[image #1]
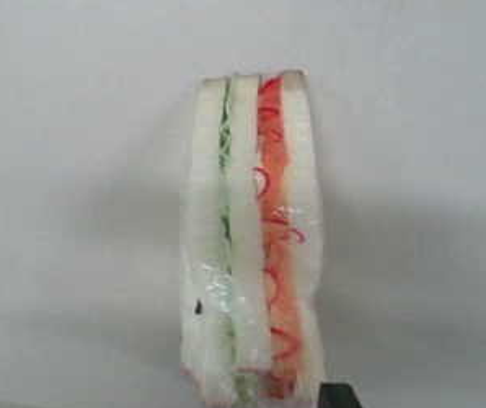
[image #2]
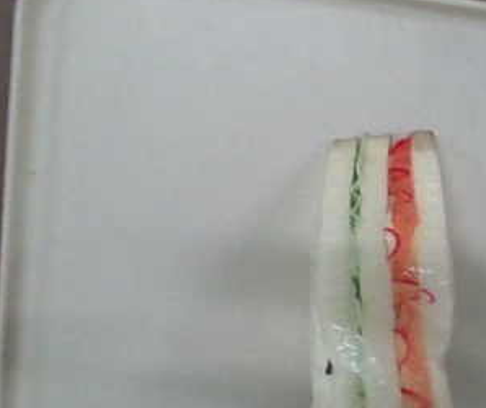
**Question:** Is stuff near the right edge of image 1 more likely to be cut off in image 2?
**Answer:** Yes.

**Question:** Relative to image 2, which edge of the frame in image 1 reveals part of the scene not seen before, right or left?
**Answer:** Right.

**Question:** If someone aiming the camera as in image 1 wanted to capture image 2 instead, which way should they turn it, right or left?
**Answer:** Left.

